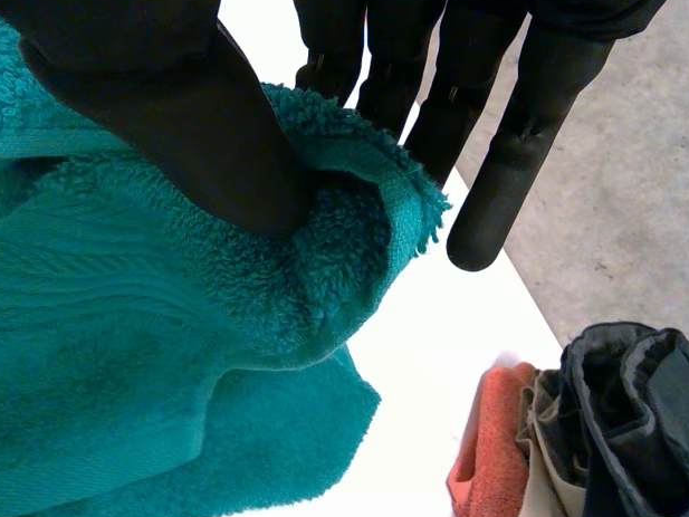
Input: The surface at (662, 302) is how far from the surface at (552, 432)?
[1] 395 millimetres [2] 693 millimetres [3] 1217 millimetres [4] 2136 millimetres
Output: 1
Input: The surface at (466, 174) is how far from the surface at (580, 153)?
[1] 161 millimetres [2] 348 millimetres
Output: 1
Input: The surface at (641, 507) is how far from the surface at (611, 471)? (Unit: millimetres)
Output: 24 millimetres.
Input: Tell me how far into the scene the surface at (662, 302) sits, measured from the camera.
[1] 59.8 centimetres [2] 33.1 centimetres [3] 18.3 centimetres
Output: 1
